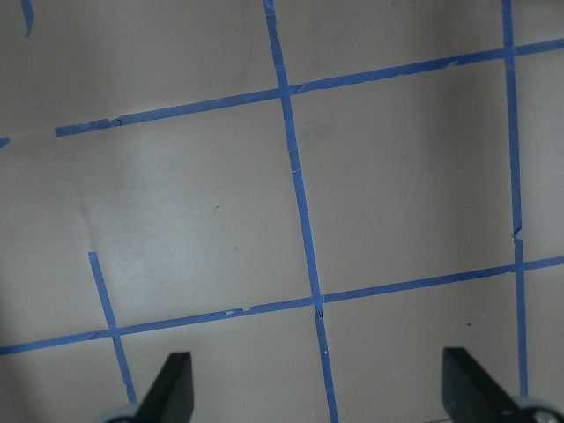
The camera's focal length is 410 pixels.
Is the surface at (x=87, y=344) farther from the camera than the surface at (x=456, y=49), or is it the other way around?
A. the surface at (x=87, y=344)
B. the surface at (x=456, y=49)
A

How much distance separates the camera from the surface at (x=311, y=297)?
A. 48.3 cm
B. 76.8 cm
A

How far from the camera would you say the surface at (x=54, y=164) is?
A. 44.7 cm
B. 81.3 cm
A

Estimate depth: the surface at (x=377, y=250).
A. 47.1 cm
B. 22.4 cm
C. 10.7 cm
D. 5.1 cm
A

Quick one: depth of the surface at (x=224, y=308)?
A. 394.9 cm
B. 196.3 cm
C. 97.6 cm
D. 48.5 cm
D

